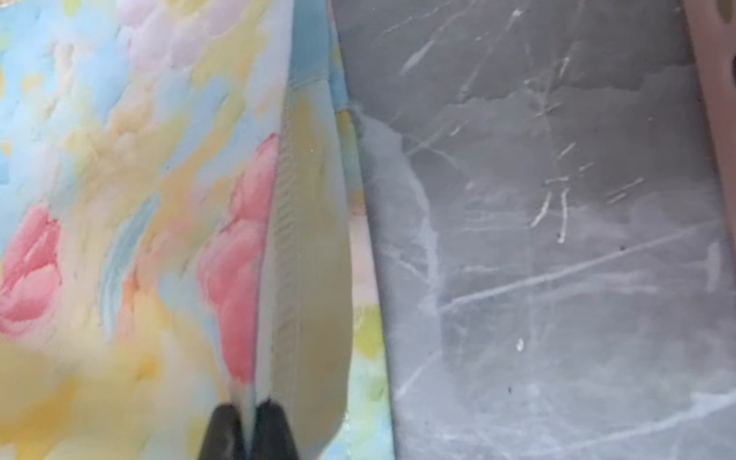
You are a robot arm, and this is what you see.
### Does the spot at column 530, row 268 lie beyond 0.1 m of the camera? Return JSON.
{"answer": true}

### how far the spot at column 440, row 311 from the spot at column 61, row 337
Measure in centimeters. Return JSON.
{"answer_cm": 9.9}

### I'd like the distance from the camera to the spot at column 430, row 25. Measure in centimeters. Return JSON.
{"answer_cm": 16.7}

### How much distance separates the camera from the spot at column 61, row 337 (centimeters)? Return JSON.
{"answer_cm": 13.1}

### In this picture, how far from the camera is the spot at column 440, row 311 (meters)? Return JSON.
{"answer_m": 0.177}

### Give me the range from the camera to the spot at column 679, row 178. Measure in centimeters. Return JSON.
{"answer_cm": 16.8}

